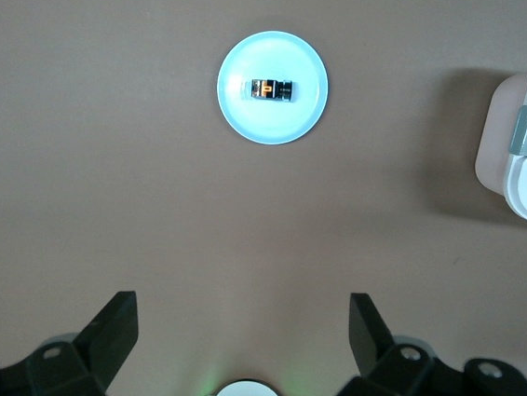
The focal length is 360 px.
Tell me how far into the scene the light-blue plate sits, measured from the camera. I need it in mm.
605 millimeters.
Width across the light-blue plate, please. I need it in mm.
185 millimeters.
